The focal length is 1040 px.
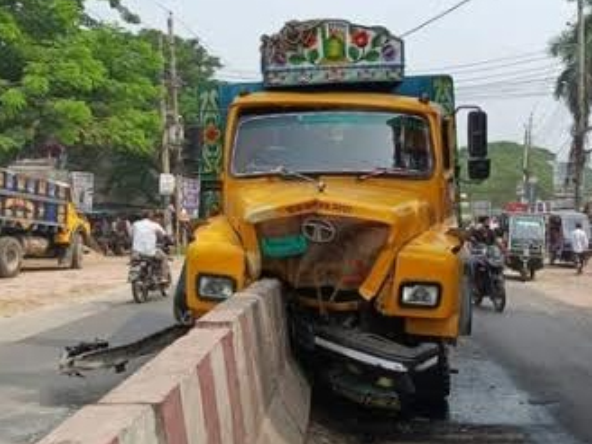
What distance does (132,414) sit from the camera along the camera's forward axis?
3168mm

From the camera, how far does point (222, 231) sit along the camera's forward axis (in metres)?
8.17

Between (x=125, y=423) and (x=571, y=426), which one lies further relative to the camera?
(x=571, y=426)

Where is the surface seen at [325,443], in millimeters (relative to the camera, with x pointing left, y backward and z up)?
(-211, -7332, -1567)

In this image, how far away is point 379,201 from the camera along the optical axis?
25.6ft

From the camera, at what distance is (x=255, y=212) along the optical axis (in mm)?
7650

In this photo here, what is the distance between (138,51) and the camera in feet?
122

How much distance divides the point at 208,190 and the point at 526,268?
19.3m

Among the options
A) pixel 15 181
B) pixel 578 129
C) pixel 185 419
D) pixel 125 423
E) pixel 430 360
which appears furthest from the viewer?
pixel 578 129

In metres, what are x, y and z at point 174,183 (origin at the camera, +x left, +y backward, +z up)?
(4.62, -40.17, 1.47)

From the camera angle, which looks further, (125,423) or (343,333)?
(343,333)

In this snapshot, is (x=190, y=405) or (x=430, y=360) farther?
(x=430, y=360)

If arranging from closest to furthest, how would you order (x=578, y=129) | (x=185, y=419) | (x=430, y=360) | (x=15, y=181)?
(x=185, y=419), (x=430, y=360), (x=15, y=181), (x=578, y=129)

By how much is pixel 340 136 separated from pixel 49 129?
80.4ft

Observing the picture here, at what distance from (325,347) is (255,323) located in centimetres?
157

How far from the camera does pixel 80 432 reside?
119 inches

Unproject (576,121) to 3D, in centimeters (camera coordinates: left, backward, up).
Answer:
(-1180, -4312, 422)

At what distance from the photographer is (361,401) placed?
7593 mm

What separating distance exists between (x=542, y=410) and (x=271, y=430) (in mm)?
3848

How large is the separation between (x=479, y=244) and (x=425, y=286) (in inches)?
464

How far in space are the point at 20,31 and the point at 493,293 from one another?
19489 millimetres

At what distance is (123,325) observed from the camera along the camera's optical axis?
599 inches

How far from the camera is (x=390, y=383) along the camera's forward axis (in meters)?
7.30
